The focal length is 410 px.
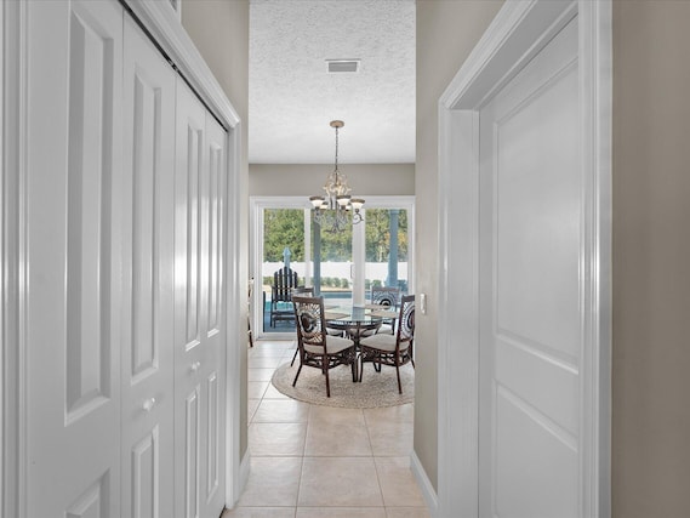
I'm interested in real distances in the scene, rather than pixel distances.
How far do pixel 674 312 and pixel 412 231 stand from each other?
20.2 feet

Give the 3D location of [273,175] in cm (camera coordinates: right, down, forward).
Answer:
(-118, -138, 667)

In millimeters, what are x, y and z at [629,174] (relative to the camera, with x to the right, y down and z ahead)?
(550, -164, 799)

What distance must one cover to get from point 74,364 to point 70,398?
71 mm

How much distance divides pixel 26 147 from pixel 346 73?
325cm

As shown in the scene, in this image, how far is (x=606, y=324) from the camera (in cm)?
85

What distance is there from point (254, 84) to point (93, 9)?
3.02 m

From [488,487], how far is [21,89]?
207 centimetres

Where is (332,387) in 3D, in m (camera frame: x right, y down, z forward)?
(-0.13, 1.32, 4.19)

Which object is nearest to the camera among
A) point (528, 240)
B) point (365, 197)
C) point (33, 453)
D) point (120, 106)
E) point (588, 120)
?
point (33, 453)

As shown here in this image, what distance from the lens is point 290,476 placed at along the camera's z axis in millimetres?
2479

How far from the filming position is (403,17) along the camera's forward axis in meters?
2.76

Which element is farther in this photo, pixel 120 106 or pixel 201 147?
pixel 201 147

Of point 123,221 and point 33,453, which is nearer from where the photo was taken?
point 33,453

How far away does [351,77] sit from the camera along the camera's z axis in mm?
3627

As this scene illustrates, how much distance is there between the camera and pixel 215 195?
193 cm

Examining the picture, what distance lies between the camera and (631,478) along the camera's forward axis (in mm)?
801

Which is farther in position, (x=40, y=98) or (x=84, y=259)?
(x=84, y=259)

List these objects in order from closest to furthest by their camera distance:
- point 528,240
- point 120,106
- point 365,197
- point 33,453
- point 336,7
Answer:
point 33,453 < point 120,106 < point 528,240 < point 336,7 < point 365,197

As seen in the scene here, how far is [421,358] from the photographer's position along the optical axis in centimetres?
237

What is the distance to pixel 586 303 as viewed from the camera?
0.90m

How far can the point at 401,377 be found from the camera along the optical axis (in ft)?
14.9

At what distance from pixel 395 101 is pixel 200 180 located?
2997 mm
